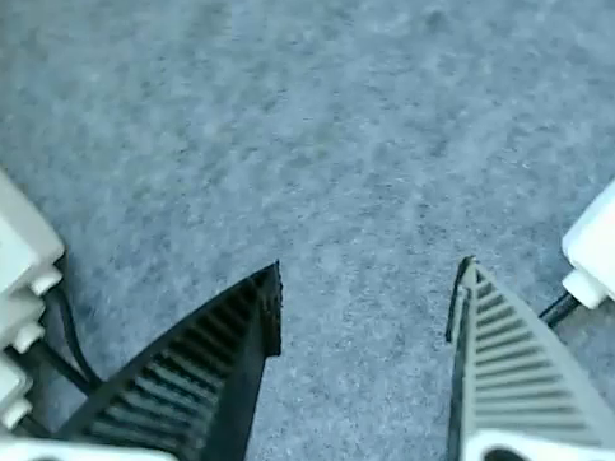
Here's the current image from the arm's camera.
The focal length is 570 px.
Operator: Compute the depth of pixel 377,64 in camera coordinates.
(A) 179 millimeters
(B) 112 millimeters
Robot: A
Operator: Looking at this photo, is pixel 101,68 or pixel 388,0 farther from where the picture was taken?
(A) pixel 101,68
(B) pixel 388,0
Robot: A
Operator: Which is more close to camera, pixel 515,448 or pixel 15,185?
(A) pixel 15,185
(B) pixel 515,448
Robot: B
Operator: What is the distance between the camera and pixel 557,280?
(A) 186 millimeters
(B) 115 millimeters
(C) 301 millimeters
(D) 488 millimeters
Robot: A
